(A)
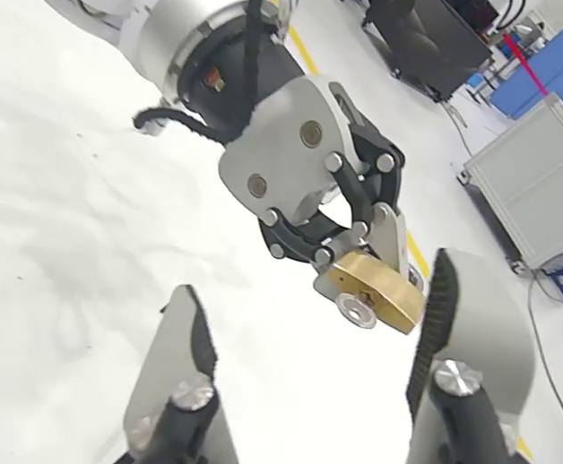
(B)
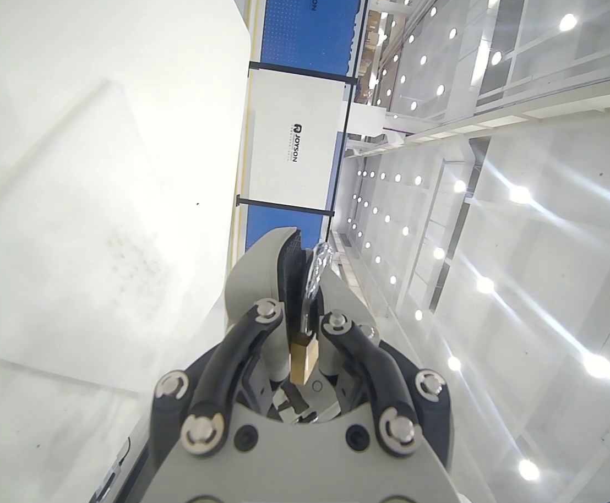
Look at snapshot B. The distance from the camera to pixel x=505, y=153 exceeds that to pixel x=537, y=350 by 114.6 cm.
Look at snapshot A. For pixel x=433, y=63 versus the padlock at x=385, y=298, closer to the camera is the padlock at x=385, y=298.
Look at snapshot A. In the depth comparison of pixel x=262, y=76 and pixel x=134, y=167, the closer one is pixel x=262, y=76.
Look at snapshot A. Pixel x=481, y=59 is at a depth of 390.5 cm.
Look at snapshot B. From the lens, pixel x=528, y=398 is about 692.5 cm away.
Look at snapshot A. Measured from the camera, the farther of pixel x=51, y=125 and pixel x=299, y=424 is pixel x=51, y=125.
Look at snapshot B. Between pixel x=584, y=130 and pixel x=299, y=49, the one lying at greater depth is pixel x=584, y=130.
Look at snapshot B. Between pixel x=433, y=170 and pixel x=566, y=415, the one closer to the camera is pixel x=566, y=415.
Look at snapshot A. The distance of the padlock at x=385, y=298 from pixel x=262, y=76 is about 13.0 cm.
